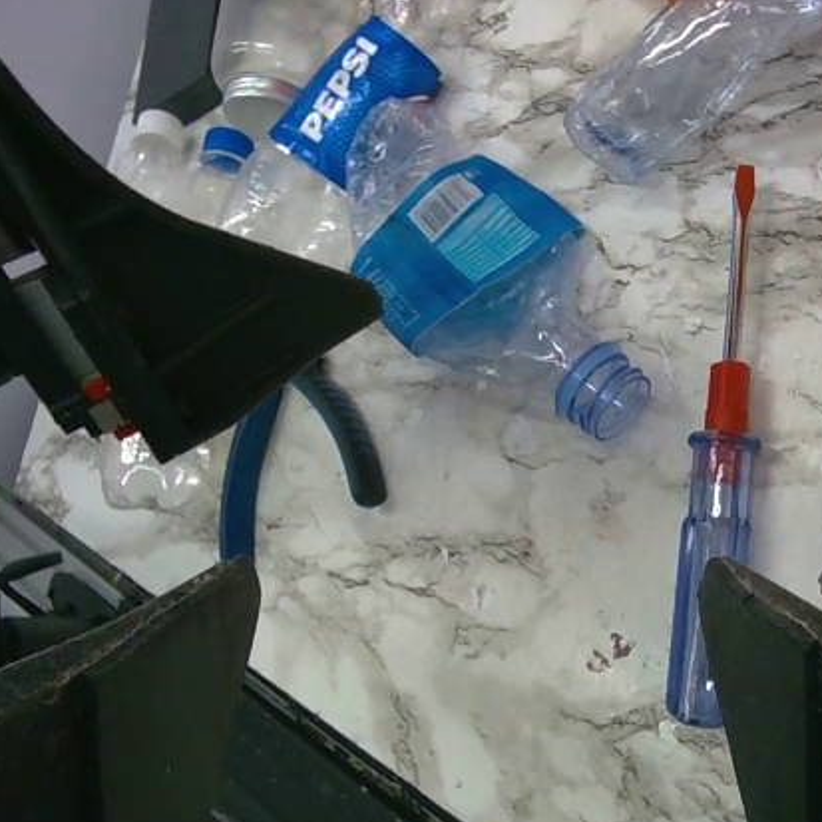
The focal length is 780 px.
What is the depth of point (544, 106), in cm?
35.5
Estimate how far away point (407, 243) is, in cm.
33.6
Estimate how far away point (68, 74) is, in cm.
65.5
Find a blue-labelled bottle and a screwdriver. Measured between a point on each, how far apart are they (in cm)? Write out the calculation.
Blue-labelled bottle: pixel (470, 255), depth ≈ 32.6 cm
Screwdriver: pixel (719, 524), depth ≈ 25.3 cm
Difference in the image plane ≈ 13.6 cm
Depth difference = 32.6 - 25.3 = 7.3 cm
Straight-line distance = √(difference in the image plane² + depth difference²) = √(13.6² + 7.3²) = 15.4 cm
